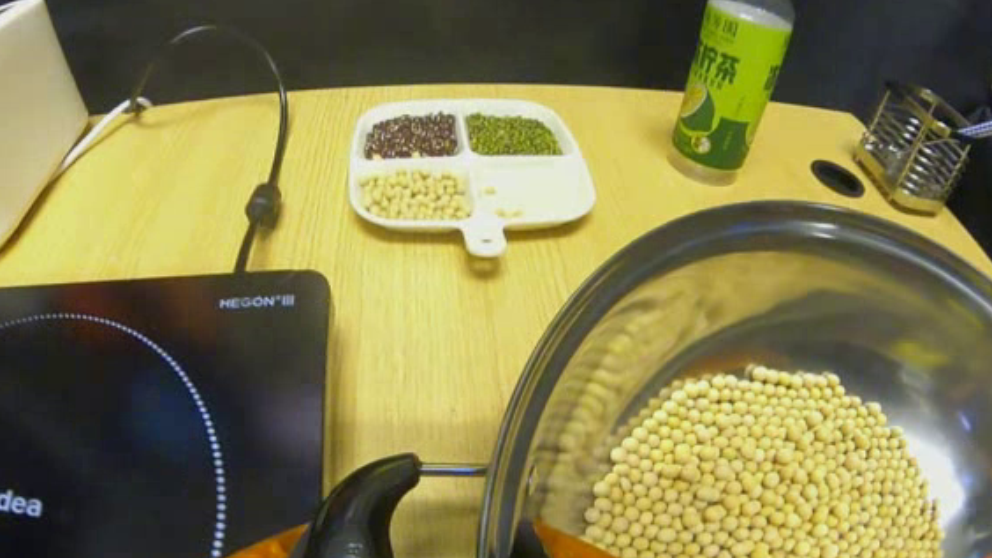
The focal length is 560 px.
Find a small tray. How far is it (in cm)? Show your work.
Pixel: (532, 190)
Edge pixels: (349, 178), (591, 178)
Apparent span = 591 - 349 = 242 px
Physical span ≈ 15.6 cm
Distance = focal length × physical span / apparent span = 560 × 15.6 / 242 = 36.1 cm
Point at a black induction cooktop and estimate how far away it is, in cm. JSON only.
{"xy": [85, 419], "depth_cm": 17.9}
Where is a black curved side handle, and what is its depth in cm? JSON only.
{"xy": [350, 555], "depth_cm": 11.2}
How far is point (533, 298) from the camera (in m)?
0.292
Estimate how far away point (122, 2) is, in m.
0.416
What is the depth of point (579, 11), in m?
0.490
